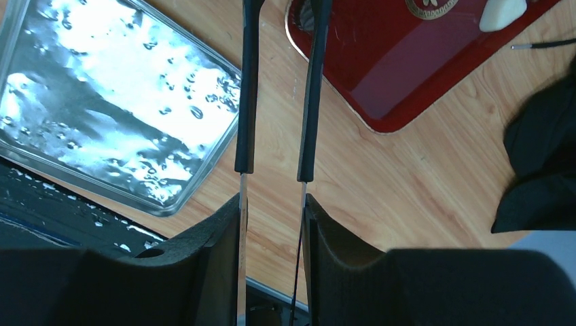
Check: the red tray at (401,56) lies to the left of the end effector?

nope

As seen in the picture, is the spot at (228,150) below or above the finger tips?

The spot at (228,150) appears above the finger tips in the picture.

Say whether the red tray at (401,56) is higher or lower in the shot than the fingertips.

The red tray at (401,56) is higher in the shot.

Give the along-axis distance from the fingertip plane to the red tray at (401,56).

17.3 centimetres more.

